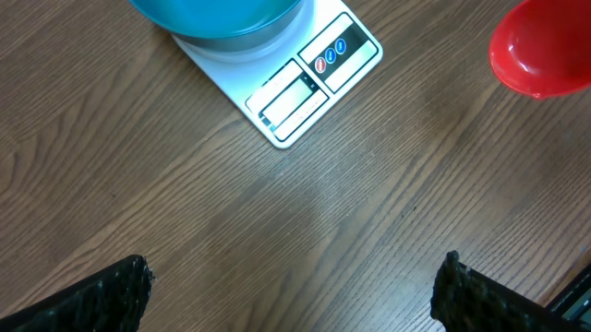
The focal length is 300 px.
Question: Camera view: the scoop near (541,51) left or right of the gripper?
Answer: right

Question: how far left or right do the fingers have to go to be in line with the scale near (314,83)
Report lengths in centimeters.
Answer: 1.8 centimeters right

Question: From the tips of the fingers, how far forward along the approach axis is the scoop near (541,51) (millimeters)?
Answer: approx. 137 millimeters

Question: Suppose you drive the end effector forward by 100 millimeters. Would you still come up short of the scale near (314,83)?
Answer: yep

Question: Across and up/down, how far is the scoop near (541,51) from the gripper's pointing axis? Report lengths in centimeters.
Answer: 16.0 centimeters right / 5.5 centimeters up

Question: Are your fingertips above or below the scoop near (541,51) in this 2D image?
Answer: below

